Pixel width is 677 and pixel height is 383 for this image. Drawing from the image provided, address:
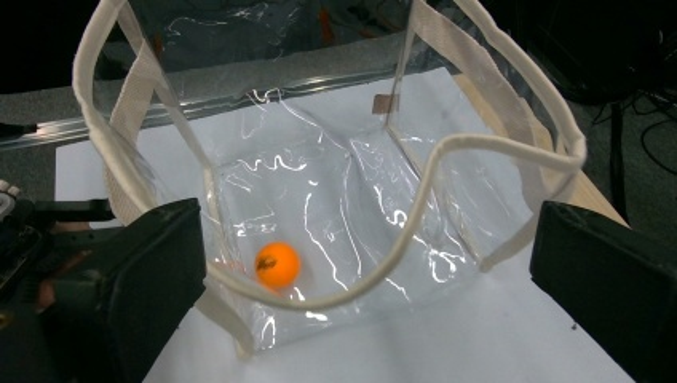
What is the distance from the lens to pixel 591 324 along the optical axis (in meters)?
0.075

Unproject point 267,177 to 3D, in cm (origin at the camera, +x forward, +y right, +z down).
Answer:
(38.0, -7.7, -1.4)

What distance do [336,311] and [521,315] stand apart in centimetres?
17.3

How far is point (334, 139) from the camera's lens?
1.346 feet

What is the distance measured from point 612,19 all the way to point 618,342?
5.148 feet

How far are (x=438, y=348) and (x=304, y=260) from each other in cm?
14.4

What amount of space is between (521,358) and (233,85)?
0.367 meters

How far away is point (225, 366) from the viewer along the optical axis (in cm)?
28.8

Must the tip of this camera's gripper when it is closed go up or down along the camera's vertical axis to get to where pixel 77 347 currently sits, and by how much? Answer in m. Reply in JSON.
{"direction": "down", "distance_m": 0.018}

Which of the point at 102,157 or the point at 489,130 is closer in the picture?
the point at 102,157

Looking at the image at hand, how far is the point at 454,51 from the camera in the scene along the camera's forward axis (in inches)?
10.30

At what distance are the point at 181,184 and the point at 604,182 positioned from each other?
4.490 feet

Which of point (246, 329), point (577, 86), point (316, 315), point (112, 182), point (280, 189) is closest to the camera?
point (112, 182)

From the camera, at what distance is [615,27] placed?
1202 mm

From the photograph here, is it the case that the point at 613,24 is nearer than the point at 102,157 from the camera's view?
No

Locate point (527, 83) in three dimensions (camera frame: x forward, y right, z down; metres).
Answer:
(0.196, 0.108, -0.061)

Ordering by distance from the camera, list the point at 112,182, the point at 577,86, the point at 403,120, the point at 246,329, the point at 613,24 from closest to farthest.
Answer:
1. the point at 112,182
2. the point at 246,329
3. the point at 403,120
4. the point at 613,24
5. the point at 577,86

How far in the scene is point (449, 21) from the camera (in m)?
0.253

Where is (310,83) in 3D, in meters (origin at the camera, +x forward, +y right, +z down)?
(0.433, -0.034, -0.134)

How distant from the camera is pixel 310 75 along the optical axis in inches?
14.86

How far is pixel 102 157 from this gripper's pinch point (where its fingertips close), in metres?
0.109

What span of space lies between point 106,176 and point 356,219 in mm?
232

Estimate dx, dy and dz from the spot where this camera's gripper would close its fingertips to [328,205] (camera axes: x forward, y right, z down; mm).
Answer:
(258, -19, 8)

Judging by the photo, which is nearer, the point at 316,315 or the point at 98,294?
the point at 98,294

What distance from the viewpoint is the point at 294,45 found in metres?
0.334

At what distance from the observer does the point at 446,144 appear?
0.172 meters

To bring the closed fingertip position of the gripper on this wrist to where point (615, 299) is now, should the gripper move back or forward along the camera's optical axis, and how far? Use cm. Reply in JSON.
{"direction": "back", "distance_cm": 4.4}
